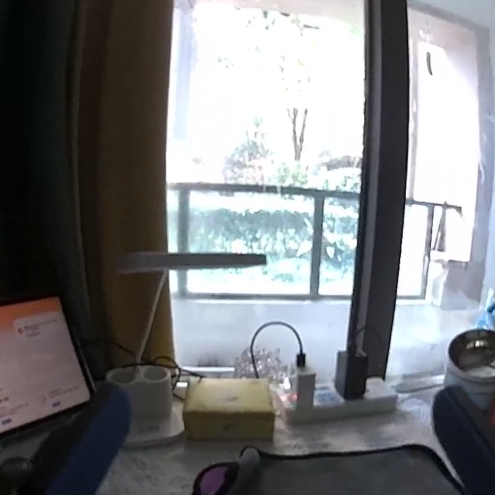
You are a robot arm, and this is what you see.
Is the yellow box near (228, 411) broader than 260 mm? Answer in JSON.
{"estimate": false}
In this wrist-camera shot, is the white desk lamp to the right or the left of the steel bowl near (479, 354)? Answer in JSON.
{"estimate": "left"}
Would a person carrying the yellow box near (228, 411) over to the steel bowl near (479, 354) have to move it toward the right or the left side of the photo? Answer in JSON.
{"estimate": "right"}
